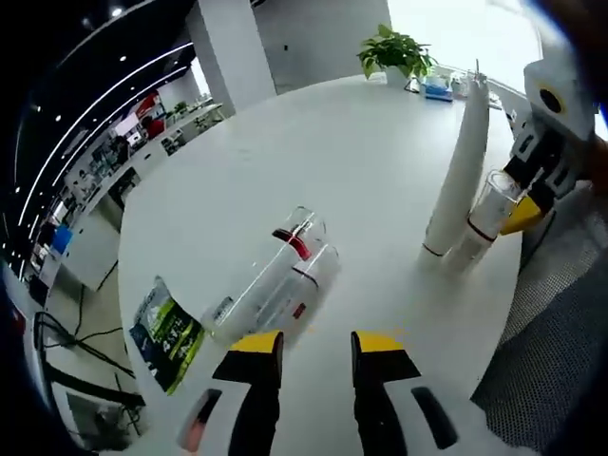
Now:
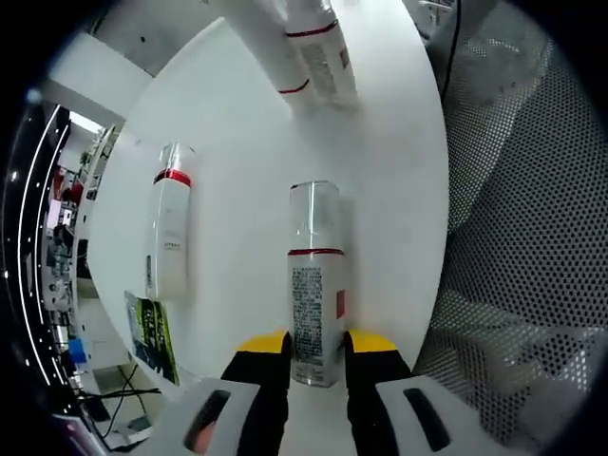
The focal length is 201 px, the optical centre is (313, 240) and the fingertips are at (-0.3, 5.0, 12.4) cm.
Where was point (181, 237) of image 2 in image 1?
[269, 302]
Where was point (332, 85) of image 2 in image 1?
[462, 269]
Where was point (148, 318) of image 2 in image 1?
[175, 325]
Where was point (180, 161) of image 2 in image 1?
[308, 231]
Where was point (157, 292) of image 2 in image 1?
[216, 330]
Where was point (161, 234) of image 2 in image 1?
[256, 291]
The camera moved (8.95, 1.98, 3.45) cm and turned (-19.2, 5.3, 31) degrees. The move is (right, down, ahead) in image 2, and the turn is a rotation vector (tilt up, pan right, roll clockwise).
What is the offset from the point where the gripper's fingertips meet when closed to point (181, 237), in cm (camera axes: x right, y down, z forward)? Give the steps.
In image 1: (269, 302)
Lens distortion: too large to triangulate
Estimated depth ~ 16.2 cm
Right of the camera ~ -12.5 cm
Down from the camera ~ -0.3 cm
Offset = (right, down, depth) - fingertips = (-12.5, -0.3, 16.2) - (-0.3, 5.0, 12.4) = (-12.2, -5.3, 3.8) cm
Between the fingers? no
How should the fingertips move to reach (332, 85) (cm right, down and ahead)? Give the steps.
In image 1: (462, 269)
Lens distortion: too large to triangulate
Estimated depth ~ 11.3 cm
Right of the camera ~ 1.4 cm
Down from the camera ~ -11.1 cm
Offset = (right, down, depth) - fingertips = (1.4, -11.1, 11.3) - (-0.3, 5.0, 12.4) = (1.7, -16.1, -1.1) cm
Between the fingers? no
